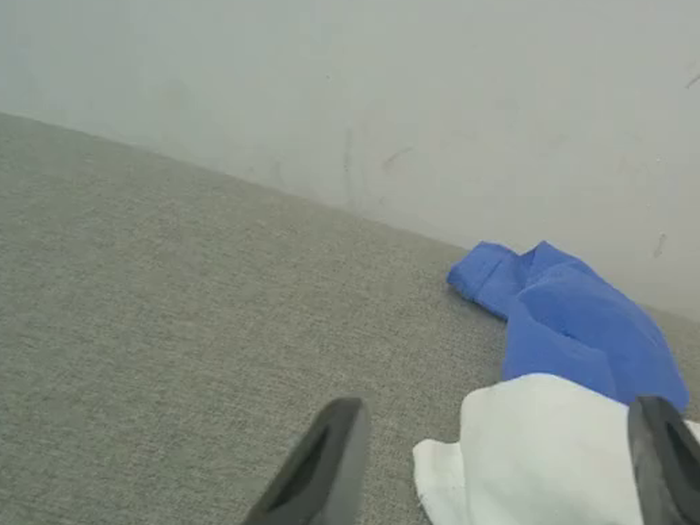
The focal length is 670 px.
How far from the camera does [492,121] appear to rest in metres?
0.51

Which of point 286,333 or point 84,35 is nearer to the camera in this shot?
point 286,333

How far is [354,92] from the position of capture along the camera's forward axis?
54.2cm

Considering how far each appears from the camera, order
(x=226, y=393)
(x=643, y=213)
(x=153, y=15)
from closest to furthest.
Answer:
1. (x=226, y=393)
2. (x=643, y=213)
3. (x=153, y=15)

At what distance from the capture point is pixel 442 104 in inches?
20.55

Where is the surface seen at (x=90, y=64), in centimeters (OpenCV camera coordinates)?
(-20.1, -15.5, 60.5)

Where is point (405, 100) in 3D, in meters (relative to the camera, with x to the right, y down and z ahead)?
(0.042, -0.124, 0.531)

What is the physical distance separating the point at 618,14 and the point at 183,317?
13.85 inches

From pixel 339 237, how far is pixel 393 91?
18.5cm

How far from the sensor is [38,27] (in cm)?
60.4

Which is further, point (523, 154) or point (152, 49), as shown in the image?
point (152, 49)

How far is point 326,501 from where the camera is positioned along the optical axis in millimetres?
83

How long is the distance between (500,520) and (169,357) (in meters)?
0.14

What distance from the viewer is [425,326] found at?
31.3cm

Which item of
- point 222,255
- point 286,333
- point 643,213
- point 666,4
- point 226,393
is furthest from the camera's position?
point 643,213

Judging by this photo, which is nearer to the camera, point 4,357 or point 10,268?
point 4,357

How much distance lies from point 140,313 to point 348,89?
0.30 meters

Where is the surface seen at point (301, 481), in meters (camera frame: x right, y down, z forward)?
(-0.006, 0.029, 0.089)

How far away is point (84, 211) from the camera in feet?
1.20

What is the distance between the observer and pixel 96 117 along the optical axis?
2.058 ft

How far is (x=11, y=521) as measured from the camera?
0.667 feet

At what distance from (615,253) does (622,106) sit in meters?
0.12

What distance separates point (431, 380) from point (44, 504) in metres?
0.14
